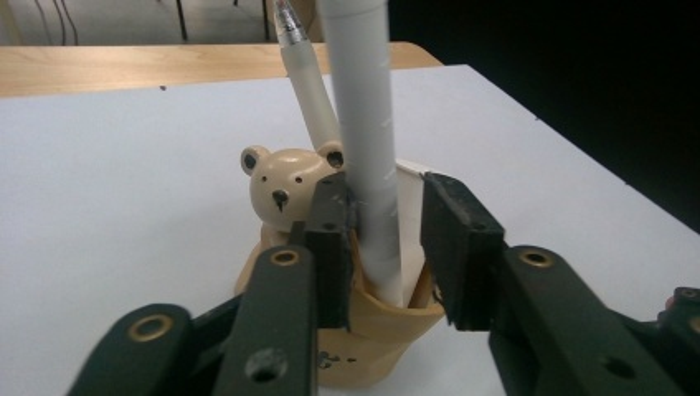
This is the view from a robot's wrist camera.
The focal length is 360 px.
**Is the thinner cream pen seen at (304,84) in front of the thick white pen seen at (364,124), as seen from the camera?**
No

**Is point (81,159) in front of the cup seen at (372,330), as seen from the camera?**
No

**Is point (132,203) in front of point (603,213), as seen from the camera?**
Yes

